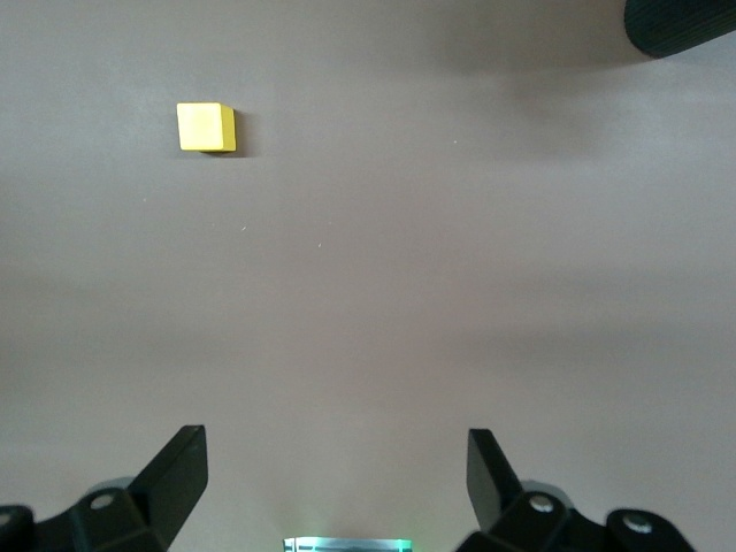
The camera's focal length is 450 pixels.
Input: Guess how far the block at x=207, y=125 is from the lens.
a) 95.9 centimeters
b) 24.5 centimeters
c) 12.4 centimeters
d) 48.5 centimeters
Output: d)
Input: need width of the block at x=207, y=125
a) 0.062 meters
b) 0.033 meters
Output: a)
